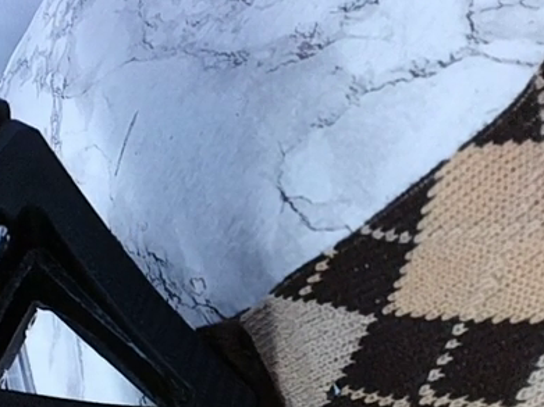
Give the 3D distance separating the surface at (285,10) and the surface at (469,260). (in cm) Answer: It's about 10.6 cm.
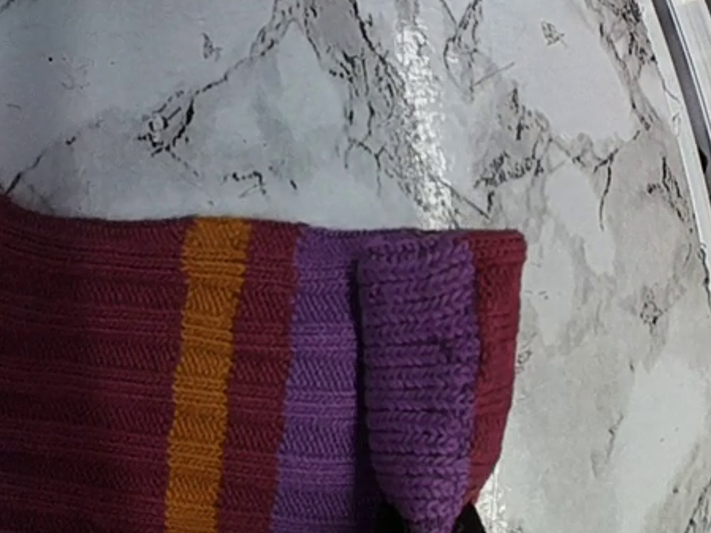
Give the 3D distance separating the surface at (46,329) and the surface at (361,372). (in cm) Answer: It's about 5.8 cm.
